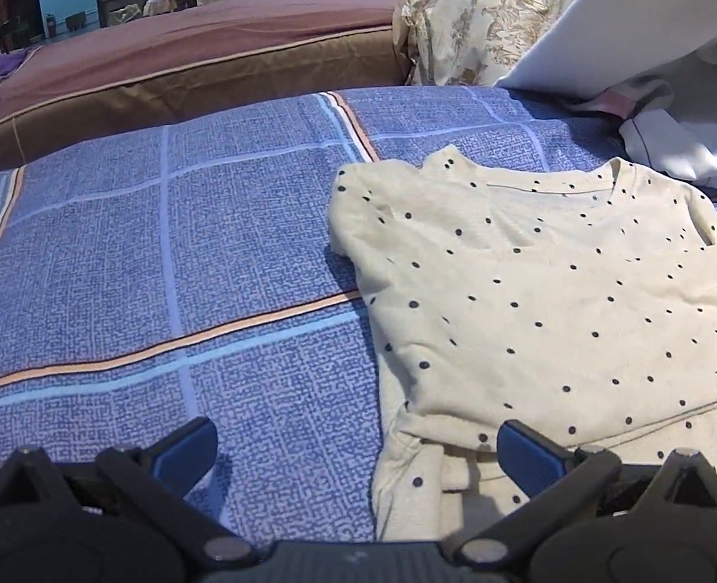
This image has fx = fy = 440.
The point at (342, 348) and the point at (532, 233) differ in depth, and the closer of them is the point at (342, 348).
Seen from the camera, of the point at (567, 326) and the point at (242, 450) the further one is the point at (567, 326).
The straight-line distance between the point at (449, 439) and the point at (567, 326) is 10.6 cm.
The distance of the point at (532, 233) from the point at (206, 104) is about 67.8 cm.
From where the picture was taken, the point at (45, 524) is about 5.2 cm away.
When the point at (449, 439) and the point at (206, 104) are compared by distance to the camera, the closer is the point at (449, 439).
